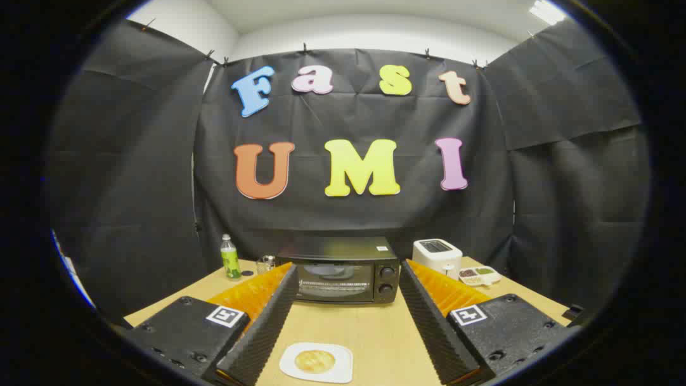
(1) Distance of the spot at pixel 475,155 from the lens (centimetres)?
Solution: 92 centimetres.
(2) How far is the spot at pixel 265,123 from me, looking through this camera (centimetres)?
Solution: 94 centimetres.
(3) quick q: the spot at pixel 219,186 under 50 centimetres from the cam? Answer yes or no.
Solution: No.
